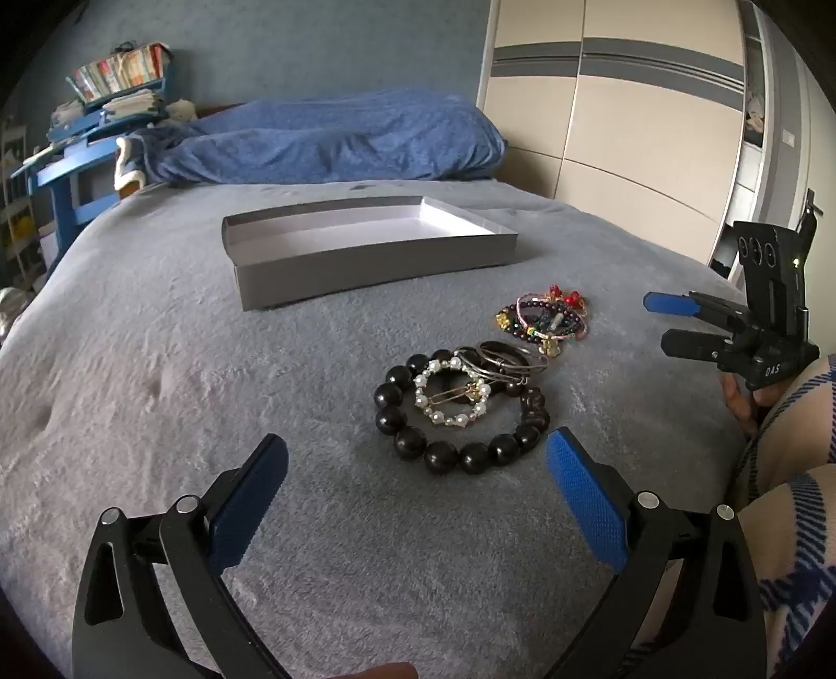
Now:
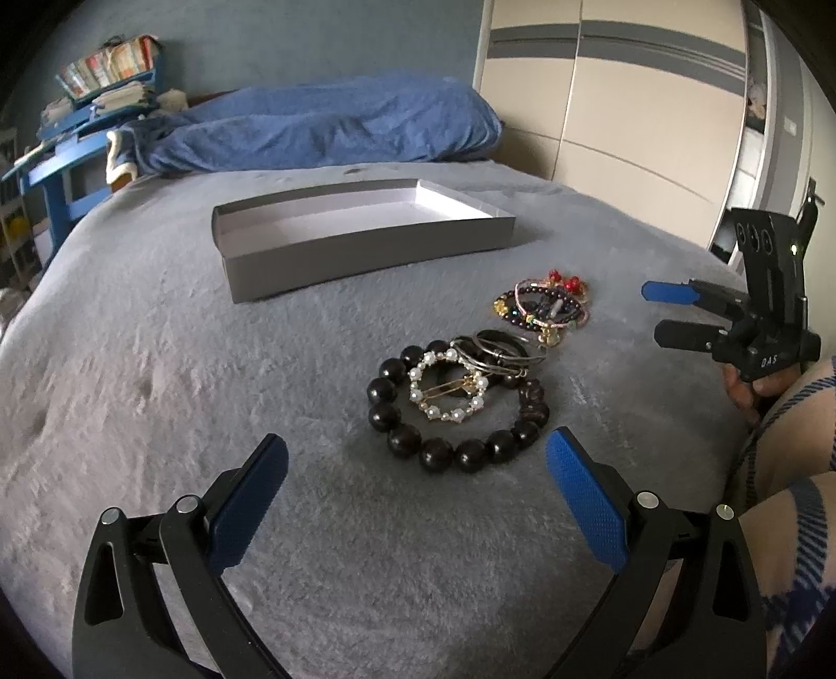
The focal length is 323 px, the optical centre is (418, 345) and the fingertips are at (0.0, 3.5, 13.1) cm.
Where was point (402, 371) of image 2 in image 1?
[408, 377]
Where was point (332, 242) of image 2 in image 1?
[339, 254]
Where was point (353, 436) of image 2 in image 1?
[361, 438]
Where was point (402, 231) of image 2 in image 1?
[407, 246]
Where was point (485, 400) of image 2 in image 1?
[488, 406]
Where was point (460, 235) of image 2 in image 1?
[464, 250]
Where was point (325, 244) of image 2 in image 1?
[333, 256]
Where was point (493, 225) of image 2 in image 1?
[496, 241]
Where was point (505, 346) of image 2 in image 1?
[507, 356]
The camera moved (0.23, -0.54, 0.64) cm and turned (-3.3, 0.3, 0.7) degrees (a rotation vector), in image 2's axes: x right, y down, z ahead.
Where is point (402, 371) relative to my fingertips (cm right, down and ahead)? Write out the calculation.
Same point in image 1: (408, 377)
Lens distortion: too large to triangulate
Depth by eye ≈ 16.1 cm
Right of the camera = (x - centre x) × depth / focal length = (402 - 418) × 16.1 / 323 = -0.8 cm
Down from the camera = (y - centre y) × depth / focal length = (371 - 345) × 16.1 / 323 = 1.3 cm
From the fingertips = (right, down, depth) - fingertips = (-0.8, 1.3, 16.1) - (0.0, 3.5, 13.1) = (-0.8, -2.2, 3.0) cm
Between the fingers? no
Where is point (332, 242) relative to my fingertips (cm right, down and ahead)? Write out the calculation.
Same point in image 1: (339, 254)
Lens distortion: small
Without the rotation = (339, 254) rotated by (3.3, -0.3, -0.7) degrees = (335, 234)
Shift in y = 234 - 242 = -8 px, too small to triangulate
Depth by eye ≈ 21.8 cm
Right of the camera ≈ -6.2 cm
Down from the camera ≈ -7.4 cm
From the fingertips = (right, down, depth) - fingertips = (-6.2, -7.4, 21.8) - (0.0, 3.5, 13.1) = (-6.2, -10.9, 8.7) cm
Between the fingers? no
